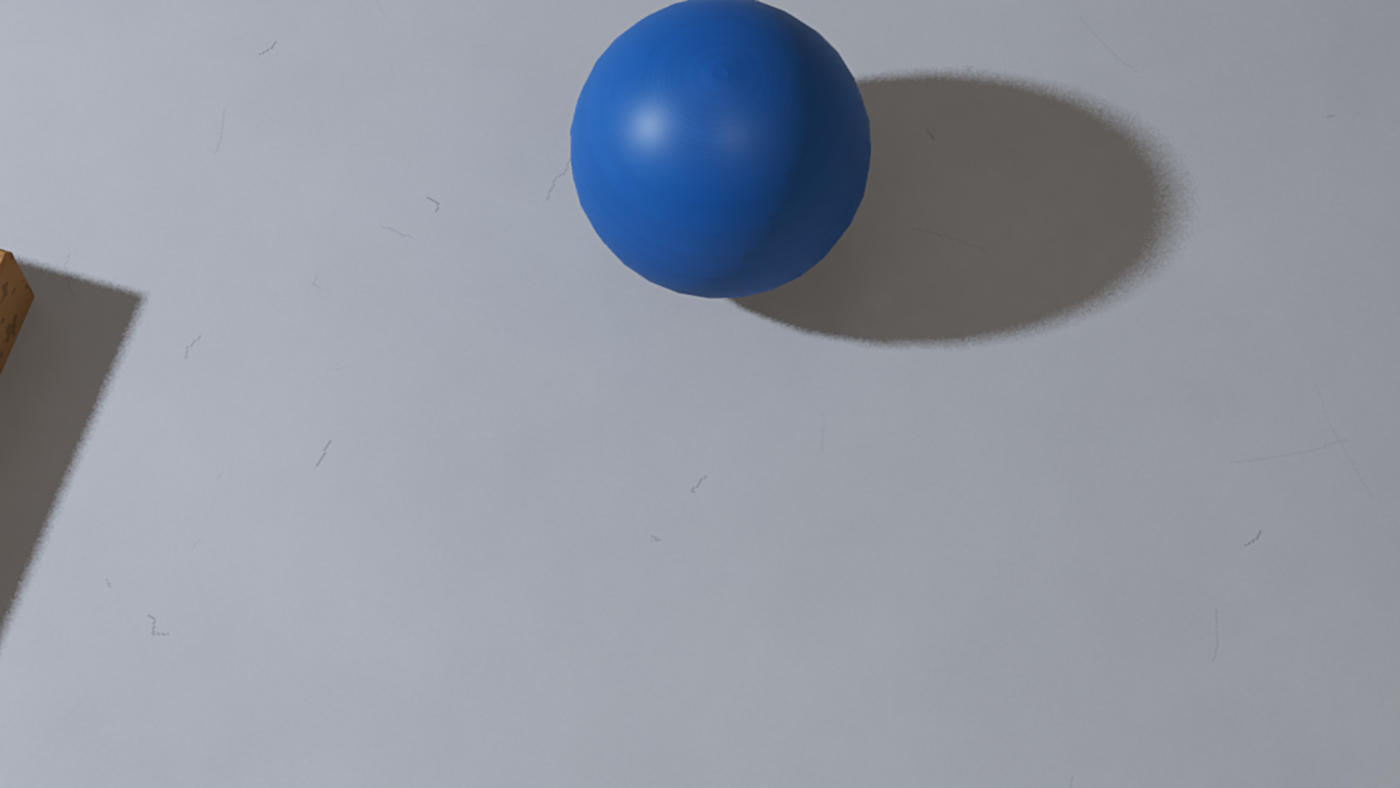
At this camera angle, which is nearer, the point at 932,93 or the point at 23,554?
the point at 23,554

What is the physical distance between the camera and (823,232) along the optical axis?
20.91 inches

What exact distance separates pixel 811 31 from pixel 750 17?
0.045ft

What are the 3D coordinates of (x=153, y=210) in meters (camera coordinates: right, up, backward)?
(-0.108, 0.036, -0.572)

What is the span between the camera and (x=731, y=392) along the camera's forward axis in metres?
0.555

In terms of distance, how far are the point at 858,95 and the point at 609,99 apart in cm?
4.7

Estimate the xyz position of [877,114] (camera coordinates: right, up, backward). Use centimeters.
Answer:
(3.6, 5.6, -57.9)

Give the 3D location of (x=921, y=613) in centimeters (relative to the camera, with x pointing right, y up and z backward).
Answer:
(4.1, -4.1, -53.7)

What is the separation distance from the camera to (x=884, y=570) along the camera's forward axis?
54.1cm

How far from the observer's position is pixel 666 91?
20.42 inches

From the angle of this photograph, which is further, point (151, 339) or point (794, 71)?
point (151, 339)

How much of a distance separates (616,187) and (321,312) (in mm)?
73

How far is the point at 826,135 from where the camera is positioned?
523 mm

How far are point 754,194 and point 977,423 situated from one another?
6.9 cm

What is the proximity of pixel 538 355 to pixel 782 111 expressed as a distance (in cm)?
7.5

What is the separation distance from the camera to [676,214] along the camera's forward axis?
521 mm

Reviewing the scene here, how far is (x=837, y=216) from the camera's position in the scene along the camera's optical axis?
532 millimetres

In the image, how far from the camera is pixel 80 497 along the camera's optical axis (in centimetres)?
54.8

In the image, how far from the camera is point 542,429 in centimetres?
55.3
